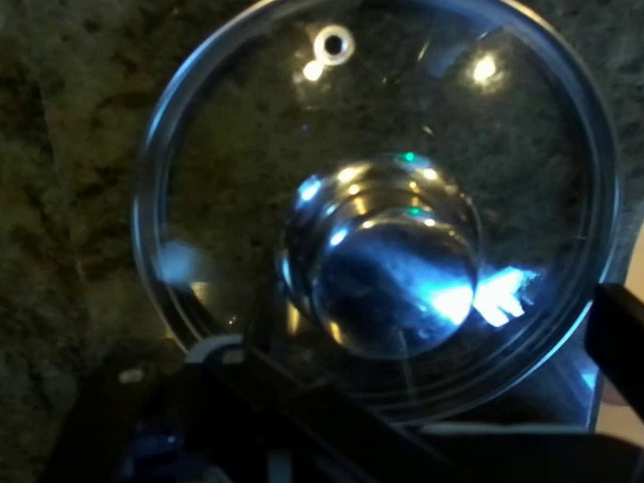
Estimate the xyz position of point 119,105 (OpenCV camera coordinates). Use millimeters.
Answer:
(-61, -41, 170)

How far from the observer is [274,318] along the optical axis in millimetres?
133

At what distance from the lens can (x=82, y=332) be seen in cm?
20.0

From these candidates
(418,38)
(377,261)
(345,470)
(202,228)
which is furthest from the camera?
(202,228)

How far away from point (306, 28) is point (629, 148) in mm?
111

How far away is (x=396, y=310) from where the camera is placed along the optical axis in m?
0.143

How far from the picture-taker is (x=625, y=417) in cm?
50.0

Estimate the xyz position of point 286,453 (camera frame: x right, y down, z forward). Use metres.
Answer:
(-0.006, 0.035, 0.094)

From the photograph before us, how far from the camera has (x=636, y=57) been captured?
171 mm

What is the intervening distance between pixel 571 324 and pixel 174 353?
143 millimetres

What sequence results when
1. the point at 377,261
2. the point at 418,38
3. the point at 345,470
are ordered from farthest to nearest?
1. the point at 418,38
2. the point at 377,261
3. the point at 345,470

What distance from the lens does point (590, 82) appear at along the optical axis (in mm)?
163

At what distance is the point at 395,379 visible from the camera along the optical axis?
0.210 meters

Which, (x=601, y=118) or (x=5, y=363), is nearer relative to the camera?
(x=601, y=118)

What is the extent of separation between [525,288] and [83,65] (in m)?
0.160

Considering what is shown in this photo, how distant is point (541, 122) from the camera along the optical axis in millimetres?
175

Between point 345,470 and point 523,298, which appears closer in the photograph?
point 345,470

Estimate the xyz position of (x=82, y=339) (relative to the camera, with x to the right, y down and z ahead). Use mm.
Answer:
(-85, 35, 201)

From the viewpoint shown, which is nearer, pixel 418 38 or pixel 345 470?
pixel 345 470

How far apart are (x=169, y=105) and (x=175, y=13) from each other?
0.084ft

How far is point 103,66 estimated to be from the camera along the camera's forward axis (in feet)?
0.543

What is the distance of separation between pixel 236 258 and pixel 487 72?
9.9 centimetres

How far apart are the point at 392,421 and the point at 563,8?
0.149m
